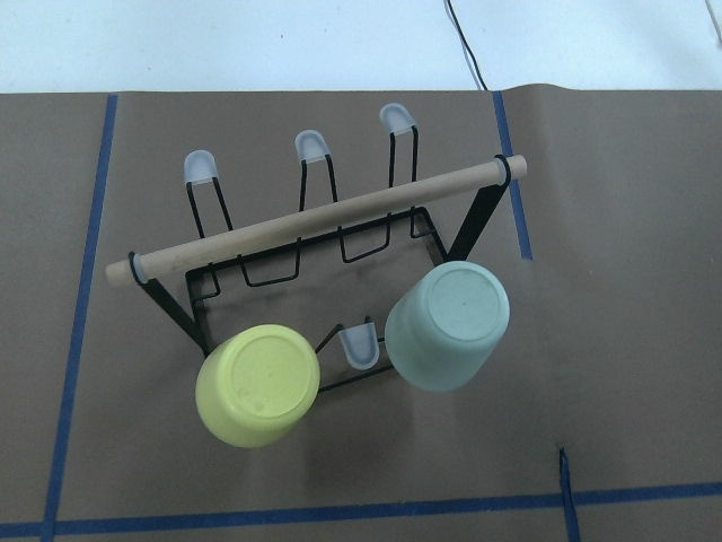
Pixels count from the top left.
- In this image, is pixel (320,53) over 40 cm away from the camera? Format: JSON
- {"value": true}
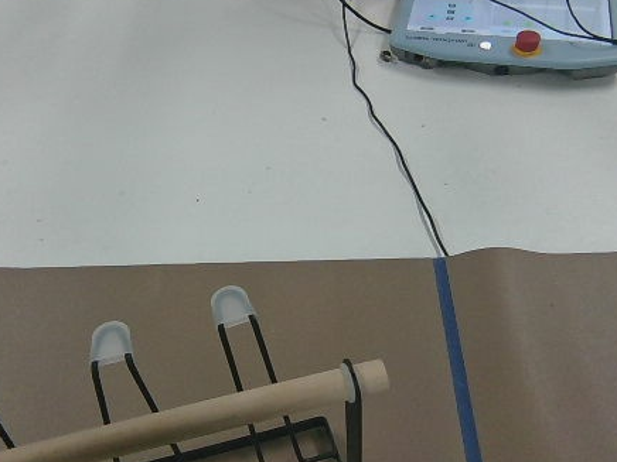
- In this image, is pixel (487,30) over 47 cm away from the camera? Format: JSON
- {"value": true}
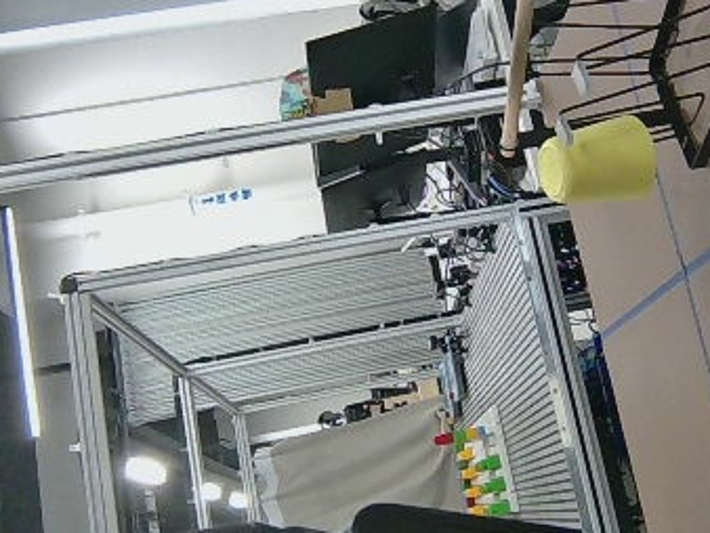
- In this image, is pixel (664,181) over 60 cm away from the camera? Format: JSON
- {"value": true}
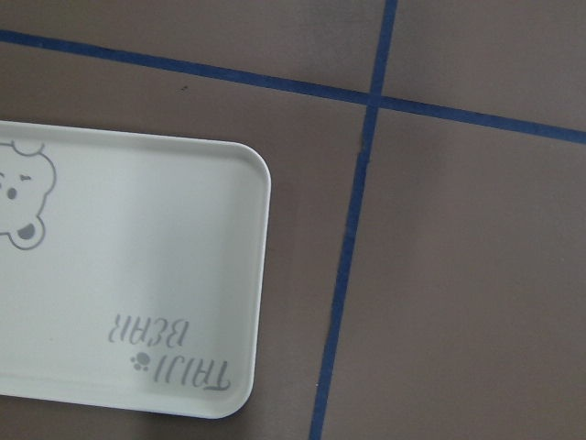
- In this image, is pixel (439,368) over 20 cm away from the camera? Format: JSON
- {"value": true}
